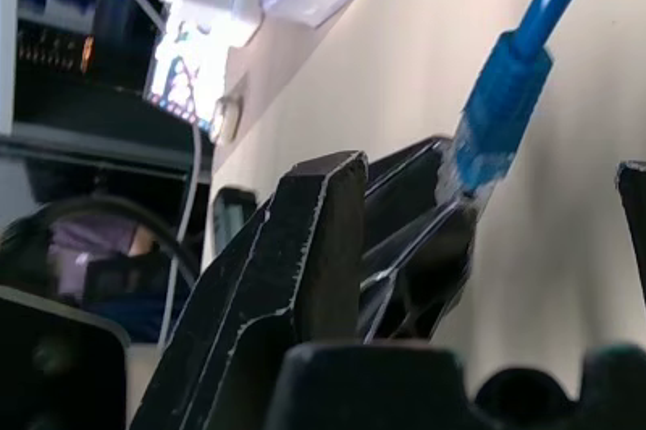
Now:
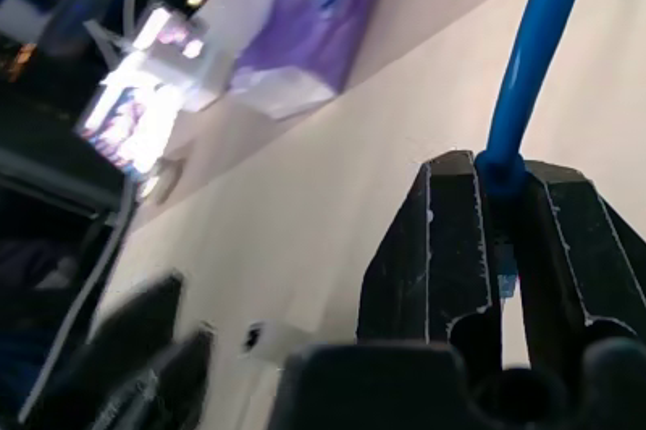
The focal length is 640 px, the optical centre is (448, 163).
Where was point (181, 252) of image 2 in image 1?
[259, 179]
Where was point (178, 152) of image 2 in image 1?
[236, 89]
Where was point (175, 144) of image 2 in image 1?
[232, 82]
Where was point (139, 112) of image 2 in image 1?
[195, 66]
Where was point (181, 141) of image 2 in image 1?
[237, 77]
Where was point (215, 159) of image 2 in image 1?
[270, 84]
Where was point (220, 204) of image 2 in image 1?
[283, 123]
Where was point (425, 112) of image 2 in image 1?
out of view
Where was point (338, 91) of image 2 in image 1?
out of view
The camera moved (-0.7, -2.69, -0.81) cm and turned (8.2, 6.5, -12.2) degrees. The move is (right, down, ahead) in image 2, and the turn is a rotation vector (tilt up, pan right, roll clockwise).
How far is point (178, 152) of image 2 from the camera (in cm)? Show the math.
Match in image 1: (236, 89)
Lens distortion: small
With the camera's turn undone = (236, 89) rotated by (-8.2, -6.5, 12.2) degrees = (167, 127)
Parallax in y = 127 - 152 = -25 px
Pixels from centre = 127 - 163 = -36 px
Depth = (focal length * move down - pixels from centre * move ahead) / parallax = (640 * (-2.69) - (-36) * (-0.81)) / (-25) = (-1721.6 - 29.16) / (-25) = -1750.76 / (-25) = 70.0 cm
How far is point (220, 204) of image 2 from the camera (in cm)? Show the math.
Match in image 1: (283, 123)
Lens distortion: small
With the camera's turn undone = (283, 123) rotated by (-8.2, -6.5, 12.2) degrees = (207, 171)
Parallax in y = 171 - 204 = -33 px
Pixels from centre = 171 - 163 = 8 px
Depth = (focal length * move down - pixels from centre * move ahead) / parallax = (640 * (-2.69) - 8 * (-0.81)) / (-33) = (-1721.6 - (-6.48)) / (-33) = -1715.12 / (-33) = 52.0 cm
